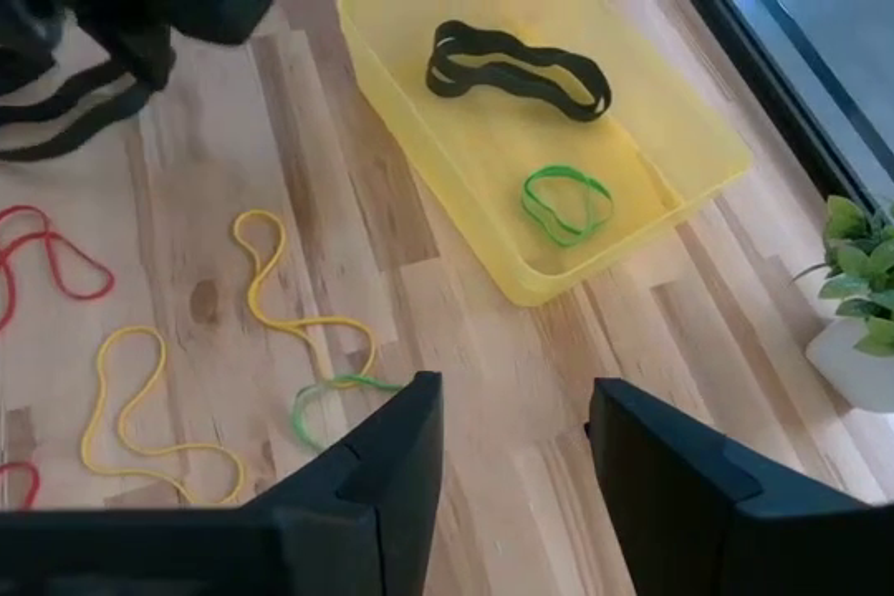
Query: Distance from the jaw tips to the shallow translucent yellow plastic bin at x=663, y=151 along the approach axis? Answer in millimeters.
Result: Roughly 331 millimetres
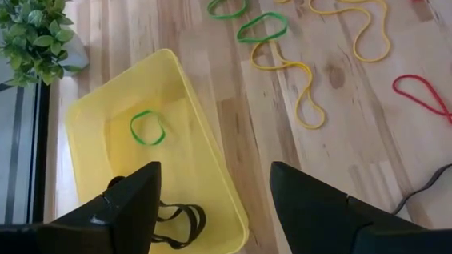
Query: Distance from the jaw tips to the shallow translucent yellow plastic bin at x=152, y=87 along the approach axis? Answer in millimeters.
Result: Roughly 297 millimetres
